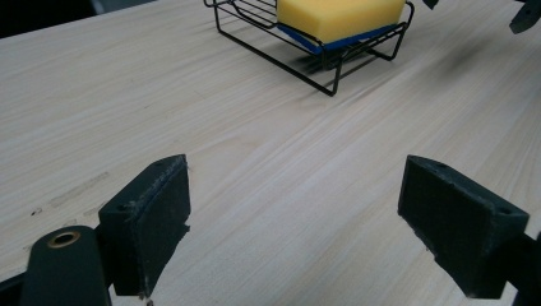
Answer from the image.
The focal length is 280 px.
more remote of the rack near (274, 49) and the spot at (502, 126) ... the rack near (274, 49)
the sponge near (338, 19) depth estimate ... 24.7 cm
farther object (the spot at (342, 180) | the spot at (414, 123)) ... the spot at (414, 123)
